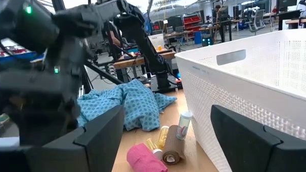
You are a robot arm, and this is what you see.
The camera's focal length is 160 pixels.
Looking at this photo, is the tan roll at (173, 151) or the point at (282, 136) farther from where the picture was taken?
The tan roll at (173, 151).

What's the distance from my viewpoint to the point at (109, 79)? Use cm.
~76.5 cm.

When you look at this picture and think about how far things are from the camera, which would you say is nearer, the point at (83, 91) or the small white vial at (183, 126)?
The small white vial at (183, 126).

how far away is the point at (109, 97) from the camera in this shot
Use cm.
~54.9 cm.

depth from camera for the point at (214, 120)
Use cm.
~10.1 cm.

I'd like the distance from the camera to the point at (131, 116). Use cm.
~49.2 cm.

